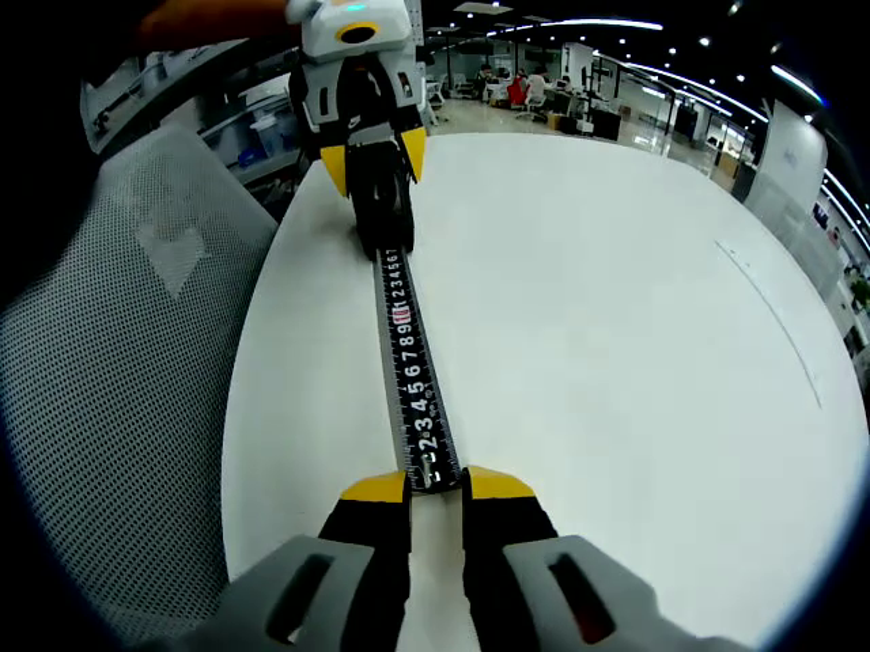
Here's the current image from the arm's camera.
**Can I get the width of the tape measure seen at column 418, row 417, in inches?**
1.1

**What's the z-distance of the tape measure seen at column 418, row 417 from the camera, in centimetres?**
13.0

